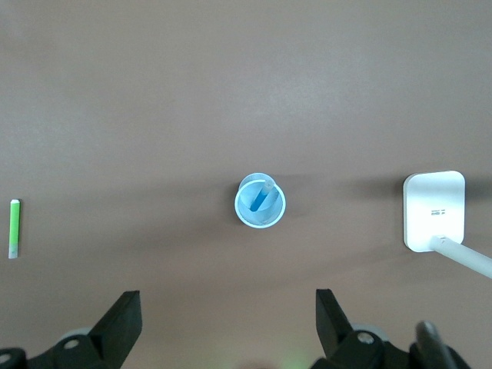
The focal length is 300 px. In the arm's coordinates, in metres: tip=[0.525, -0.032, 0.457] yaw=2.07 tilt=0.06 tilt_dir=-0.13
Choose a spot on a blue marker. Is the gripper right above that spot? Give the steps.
Blue marker: pixel (269, 184)
Spot straight below the gripper: (247, 183)
Offset right in the picture ≈ 0.041 m
Offset up in the picture ≈ -0.002 m
Picture right, in the arm's axes = (cos(yaw), sin(yaw)) = (cos(2.07), sin(2.07)) = (-0.479, 0.878)
Picture up, in the arm's axes = (-sin(yaw), cos(yaw)) = (-0.878, -0.479)
Move = offset right × picture right + offset up × picture up = 0.041 × (-0.479, 0.878) + (-0.002) × (-0.878, -0.479) = (-0.018, 0.037) m
New position = tip + move = (0.525, -0.032) + (-0.018, 0.037) = (0.507, 0.005) m
Distance to move = √((-0.018)² + 0.037²) = 0.041 m
Lined up (within 0.02 m)? 0.041 ≥ 0.02, so no
